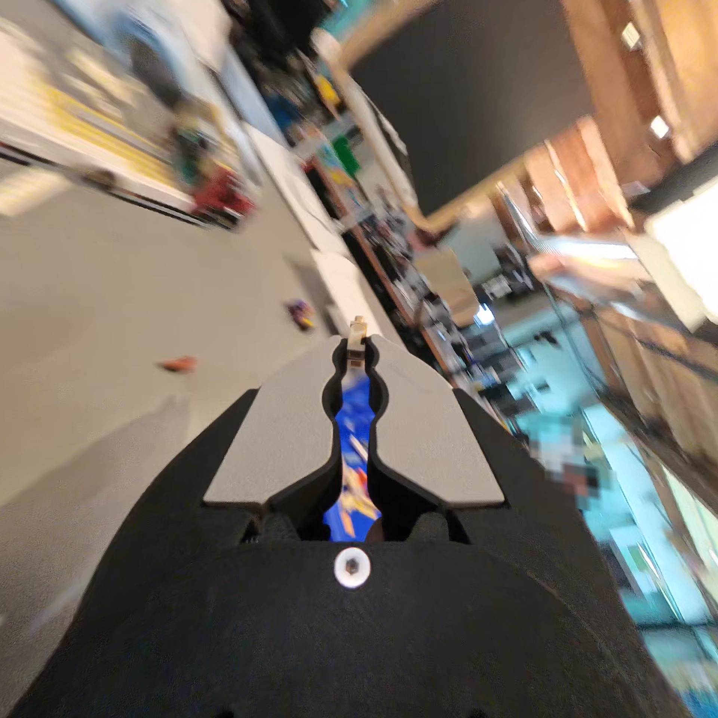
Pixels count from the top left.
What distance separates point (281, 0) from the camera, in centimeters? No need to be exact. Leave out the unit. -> 285
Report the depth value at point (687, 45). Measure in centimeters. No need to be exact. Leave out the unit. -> 222
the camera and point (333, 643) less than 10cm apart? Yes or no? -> Yes.
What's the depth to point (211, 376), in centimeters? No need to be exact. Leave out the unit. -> 20
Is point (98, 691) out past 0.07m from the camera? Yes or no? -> No.
